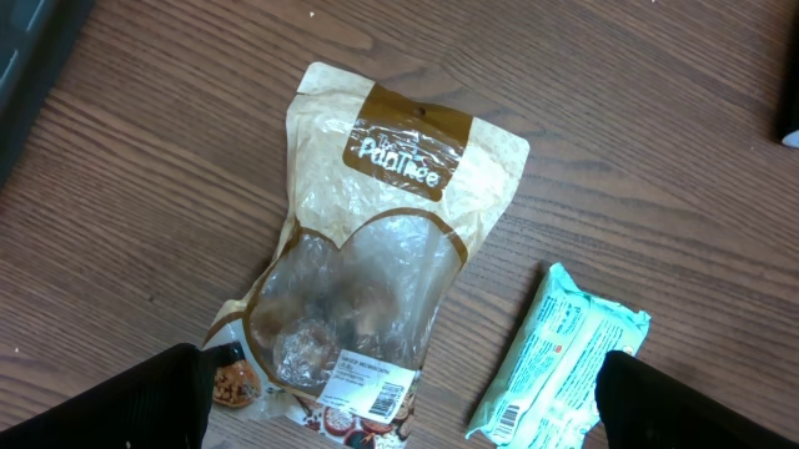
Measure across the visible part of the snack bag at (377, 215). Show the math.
True span: about 20.8 cm
Edges: (304, 424), (418, 103)
Apparent span = sqrt((418 - 304)^2 + (424 - 103)^2) = 341 px
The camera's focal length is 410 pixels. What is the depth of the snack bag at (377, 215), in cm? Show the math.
Distance = focal length * true span / apparent span = 410 * 20.8 / 341 = 25.0 cm
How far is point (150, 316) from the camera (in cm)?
26.0
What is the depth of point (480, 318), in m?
0.278
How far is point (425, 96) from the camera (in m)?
0.273
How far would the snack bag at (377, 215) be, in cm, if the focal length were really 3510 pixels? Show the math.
Distance = focal length * true span / apparent span = 3510 * 20.8 / 341 = 214.1 cm
